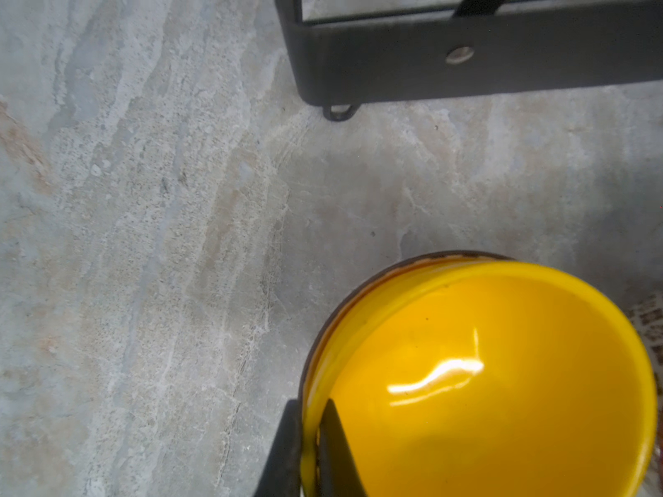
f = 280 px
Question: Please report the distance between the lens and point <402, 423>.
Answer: 5.0 in

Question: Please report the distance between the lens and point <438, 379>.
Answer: 5.1 in

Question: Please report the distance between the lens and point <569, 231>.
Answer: 6.3 in

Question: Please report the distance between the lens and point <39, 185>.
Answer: 5.9 in

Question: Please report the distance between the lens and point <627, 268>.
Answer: 6.4 in

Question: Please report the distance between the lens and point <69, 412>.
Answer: 6.3 in

